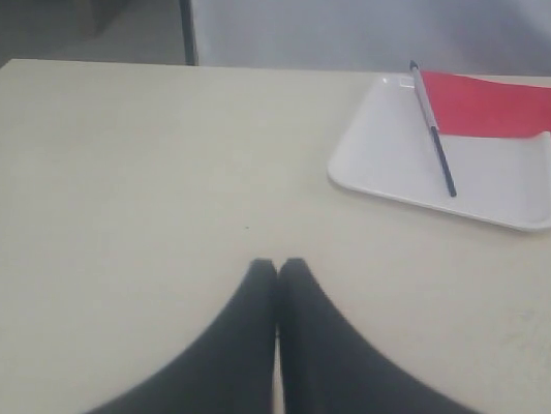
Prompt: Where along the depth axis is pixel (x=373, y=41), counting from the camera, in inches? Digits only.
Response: 34.7

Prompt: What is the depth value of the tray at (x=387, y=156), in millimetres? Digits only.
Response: 492

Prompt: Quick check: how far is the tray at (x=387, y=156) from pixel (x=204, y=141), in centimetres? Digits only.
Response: 18.4

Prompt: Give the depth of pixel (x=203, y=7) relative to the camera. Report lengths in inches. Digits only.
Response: 33.4

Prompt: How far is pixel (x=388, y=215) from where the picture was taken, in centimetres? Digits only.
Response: 42.7

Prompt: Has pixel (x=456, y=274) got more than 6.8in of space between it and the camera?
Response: Yep.

